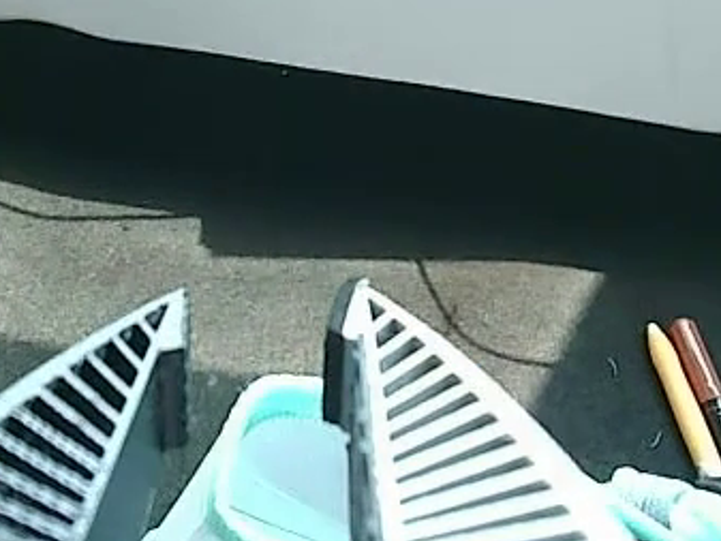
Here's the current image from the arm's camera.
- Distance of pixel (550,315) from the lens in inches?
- About 18.3 in.
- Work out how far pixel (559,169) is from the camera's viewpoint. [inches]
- About 20.5 in.
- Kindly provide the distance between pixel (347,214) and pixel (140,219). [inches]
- About 4.1 in.
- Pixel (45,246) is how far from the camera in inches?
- About 17.6 in.
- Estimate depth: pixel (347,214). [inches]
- About 19.1 in.
